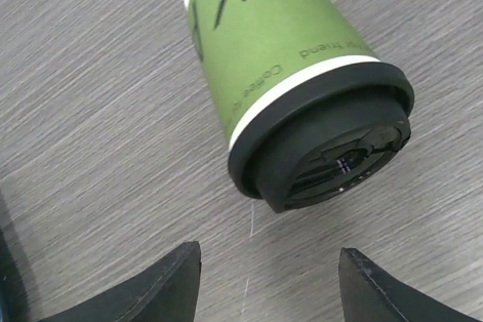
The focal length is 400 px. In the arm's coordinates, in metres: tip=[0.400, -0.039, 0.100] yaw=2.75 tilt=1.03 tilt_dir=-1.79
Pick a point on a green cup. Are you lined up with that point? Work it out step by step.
Green cup: at (313, 111)
Where the gripper would land, going straight down: (311, 261)
Error right in the picture: about 0.021 m
Error up in the picture: about 0.048 m
Picture right, in the arm's axes = (cos(yaw), sin(yaw)) = (cos(2.75), sin(2.75)) = (-0.924, 0.382)
Picture up, in the arm's axes = (-sin(yaw), cos(yaw)) = (-0.382, -0.924)
Move = error right * picture right + error up * picture up = 0.021 * (-0.924, 0.382) + 0.048 * (-0.382, -0.924) = (-0.038, -0.036) m
Target = tip + move = (0.400, -0.039) + (-0.038, -0.036) = (0.362, -0.075) m
Distance to move = sqrt((-0.038)^2 + (-0.036)^2) = 0.052 m
Lined up (within 0.02 m)? 0.052 >= 0.02, so no
